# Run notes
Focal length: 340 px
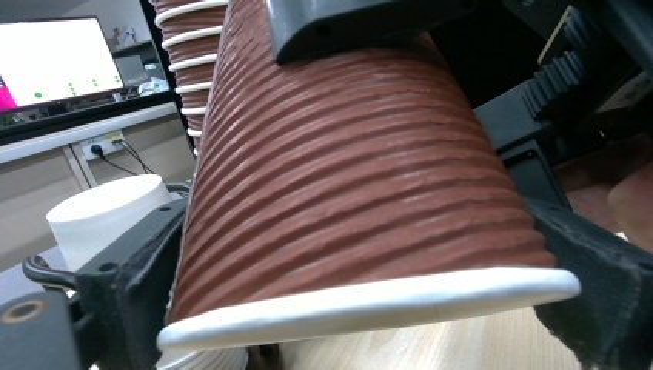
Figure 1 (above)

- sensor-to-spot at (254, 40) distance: 0.07 metres.
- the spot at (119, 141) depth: 1.43 metres.
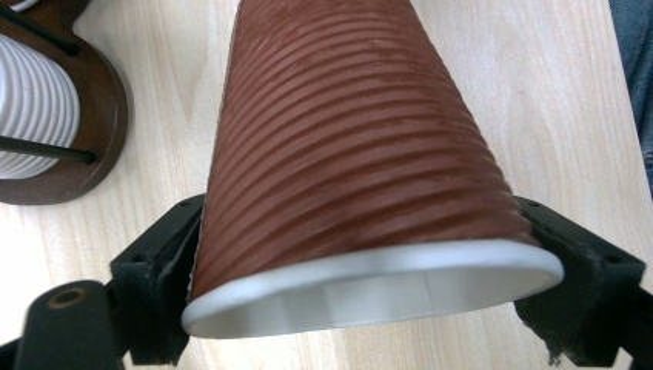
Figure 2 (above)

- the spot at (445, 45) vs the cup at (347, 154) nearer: The cup at (347, 154).
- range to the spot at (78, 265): 0.20 metres.
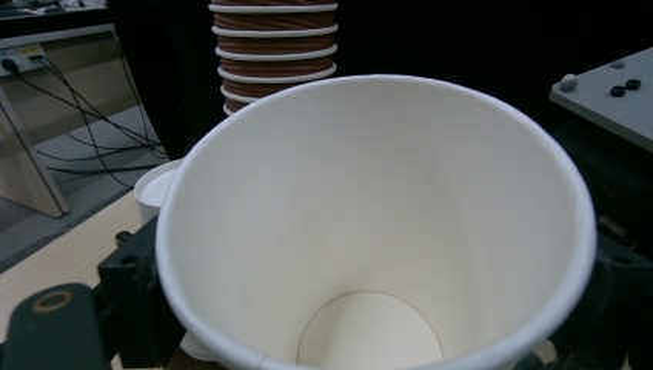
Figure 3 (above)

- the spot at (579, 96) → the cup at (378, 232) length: 0.10 metres.
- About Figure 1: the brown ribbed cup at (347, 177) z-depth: 0.05 metres.
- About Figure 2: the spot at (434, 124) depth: 0.06 metres.
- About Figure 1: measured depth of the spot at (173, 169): 1.66 metres.
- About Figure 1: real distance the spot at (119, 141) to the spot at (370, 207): 1.66 metres.
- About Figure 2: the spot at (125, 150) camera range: 0.20 metres.
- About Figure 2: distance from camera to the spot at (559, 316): 0.07 metres.
